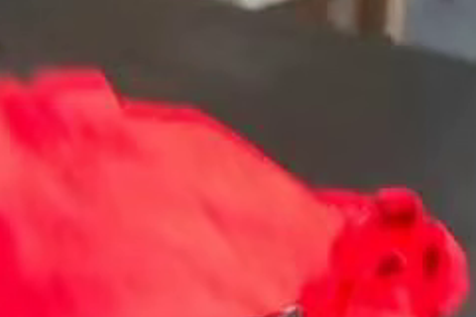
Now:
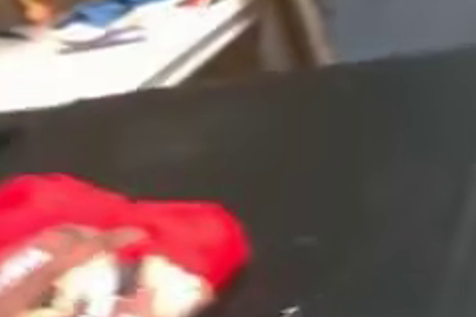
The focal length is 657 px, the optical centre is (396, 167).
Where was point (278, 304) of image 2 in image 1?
out of view
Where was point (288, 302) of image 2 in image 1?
out of view
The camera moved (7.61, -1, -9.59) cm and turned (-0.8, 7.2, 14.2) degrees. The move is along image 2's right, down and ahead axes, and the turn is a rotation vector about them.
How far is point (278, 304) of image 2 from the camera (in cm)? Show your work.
Match in image 1: out of view, so can't triangulate
Depth ≈ 39.3 cm
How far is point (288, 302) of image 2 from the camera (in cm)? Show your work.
Match in image 1: out of view, so can't triangulate
Depth ≈ 39.3 cm
